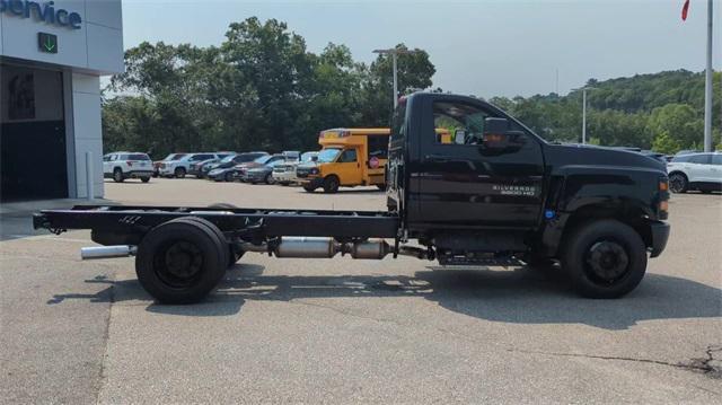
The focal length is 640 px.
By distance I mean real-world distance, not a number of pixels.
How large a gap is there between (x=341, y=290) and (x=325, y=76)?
63.0m

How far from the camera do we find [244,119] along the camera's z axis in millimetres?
60219

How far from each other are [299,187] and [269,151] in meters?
32.6

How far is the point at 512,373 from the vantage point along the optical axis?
4.90 m

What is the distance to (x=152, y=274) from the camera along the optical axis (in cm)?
694

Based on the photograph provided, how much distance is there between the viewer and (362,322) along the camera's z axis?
6.30 m

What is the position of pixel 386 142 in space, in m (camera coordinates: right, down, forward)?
(1.05, -2.48, 26.41)

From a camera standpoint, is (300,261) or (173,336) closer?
(173,336)

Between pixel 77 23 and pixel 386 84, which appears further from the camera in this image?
pixel 386 84

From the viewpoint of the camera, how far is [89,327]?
19.9 feet

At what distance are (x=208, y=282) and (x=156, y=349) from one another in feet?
5.05

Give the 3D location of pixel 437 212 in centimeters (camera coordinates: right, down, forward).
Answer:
(88, 12, 732)

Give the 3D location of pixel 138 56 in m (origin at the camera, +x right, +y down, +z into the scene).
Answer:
(-22.22, -14.52, 63.53)

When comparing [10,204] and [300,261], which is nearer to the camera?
[300,261]

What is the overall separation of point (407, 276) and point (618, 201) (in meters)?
2.83

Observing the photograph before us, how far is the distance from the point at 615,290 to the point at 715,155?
66.1 feet

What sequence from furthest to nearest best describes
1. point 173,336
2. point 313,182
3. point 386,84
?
point 386,84 → point 313,182 → point 173,336

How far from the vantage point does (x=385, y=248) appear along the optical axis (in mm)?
7766

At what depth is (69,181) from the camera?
67.2ft

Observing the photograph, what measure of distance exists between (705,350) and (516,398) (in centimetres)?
222

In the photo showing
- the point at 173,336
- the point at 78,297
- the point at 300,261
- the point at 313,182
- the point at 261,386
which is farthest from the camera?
the point at 313,182

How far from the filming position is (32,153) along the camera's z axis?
68.8 feet

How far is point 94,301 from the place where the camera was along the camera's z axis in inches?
279
